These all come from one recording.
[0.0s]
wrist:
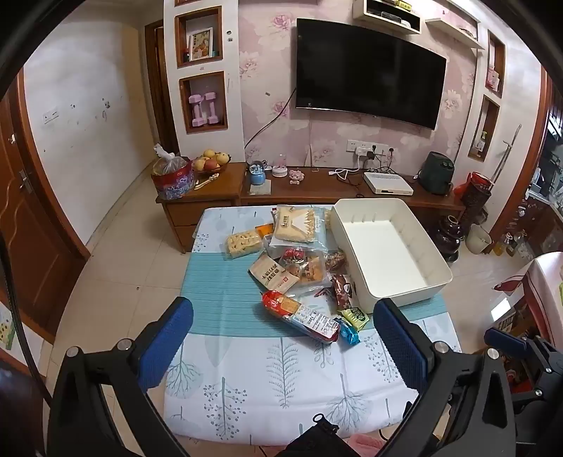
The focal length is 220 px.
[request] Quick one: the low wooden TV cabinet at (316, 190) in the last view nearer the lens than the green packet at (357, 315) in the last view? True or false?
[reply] False
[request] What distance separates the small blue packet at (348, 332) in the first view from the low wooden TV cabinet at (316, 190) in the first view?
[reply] About 105.2 centimetres
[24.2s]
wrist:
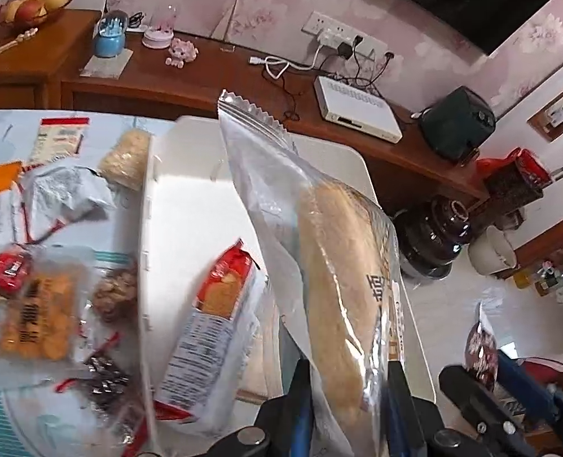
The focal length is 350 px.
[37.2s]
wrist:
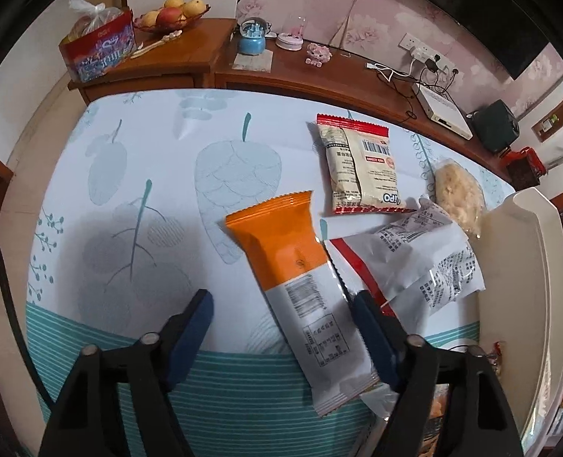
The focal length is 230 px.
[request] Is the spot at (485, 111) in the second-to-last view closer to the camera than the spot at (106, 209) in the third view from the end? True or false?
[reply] True
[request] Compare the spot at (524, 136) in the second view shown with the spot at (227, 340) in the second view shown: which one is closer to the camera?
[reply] The spot at (227, 340) in the second view shown
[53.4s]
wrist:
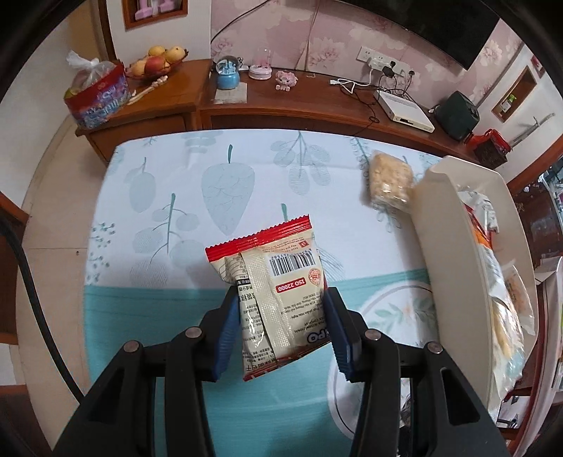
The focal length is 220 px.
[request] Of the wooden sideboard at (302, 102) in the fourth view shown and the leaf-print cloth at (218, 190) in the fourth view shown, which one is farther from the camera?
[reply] The wooden sideboard
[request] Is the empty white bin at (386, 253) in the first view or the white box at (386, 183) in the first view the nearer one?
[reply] The empty white bin
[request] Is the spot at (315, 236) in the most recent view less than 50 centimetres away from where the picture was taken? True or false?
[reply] True
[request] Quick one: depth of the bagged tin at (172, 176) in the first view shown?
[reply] About 97.2 centimetres
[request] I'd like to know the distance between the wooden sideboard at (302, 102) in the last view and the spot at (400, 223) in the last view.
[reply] About 74.1 centimetres
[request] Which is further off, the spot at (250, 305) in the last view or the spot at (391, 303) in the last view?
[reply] The spot at (391, 303) in the last view
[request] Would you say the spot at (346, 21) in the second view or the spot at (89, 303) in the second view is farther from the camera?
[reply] The spot at (346, 21) in the second view
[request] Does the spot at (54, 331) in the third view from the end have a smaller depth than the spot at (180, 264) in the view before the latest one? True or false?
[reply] False
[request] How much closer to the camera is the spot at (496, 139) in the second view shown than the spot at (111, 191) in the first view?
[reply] 23.9 centimetres
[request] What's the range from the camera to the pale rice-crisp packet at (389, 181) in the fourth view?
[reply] About 22.1 centimetres
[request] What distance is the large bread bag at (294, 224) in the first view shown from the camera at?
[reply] About 51.4 centimetres
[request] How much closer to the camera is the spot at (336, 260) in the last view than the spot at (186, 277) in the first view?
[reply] 28.9 centimetres
